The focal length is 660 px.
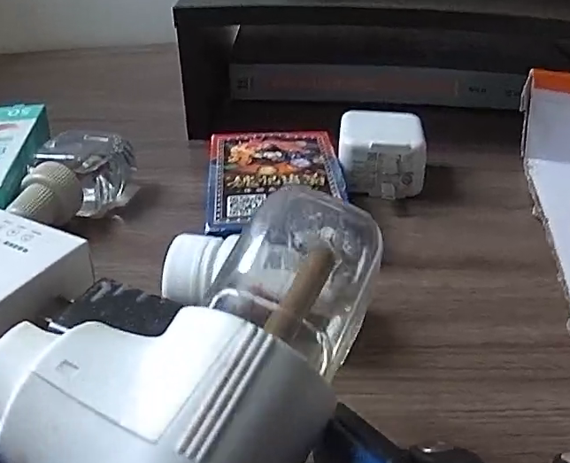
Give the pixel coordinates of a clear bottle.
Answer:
[303, 277]

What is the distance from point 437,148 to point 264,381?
0.914ft

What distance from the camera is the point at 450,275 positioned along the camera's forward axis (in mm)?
258

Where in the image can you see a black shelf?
(462, 38)

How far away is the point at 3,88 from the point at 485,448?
16.86 inches

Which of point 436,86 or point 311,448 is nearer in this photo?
point 311,448

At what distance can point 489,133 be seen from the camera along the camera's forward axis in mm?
378

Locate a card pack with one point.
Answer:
[276, 180]

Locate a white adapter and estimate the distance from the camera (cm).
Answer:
(382, 162), 30.2 cm

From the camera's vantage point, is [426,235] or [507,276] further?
[426,235]

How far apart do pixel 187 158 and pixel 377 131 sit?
0.348 feet

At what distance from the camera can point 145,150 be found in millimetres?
359

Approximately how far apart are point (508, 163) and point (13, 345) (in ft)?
0.971

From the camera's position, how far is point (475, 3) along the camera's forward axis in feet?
1.106

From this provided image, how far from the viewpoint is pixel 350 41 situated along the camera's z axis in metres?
0.406

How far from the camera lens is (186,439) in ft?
0.331

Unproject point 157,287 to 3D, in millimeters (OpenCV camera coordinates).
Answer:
(-49, 22, 251)

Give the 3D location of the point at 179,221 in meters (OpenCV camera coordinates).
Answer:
(-0.047, -0.004, 0.295)

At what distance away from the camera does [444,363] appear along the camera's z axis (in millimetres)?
215

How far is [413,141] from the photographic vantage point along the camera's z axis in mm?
299

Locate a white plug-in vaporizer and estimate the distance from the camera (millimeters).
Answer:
(152,436), 102 millimeters

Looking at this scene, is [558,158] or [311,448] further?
[558,158]
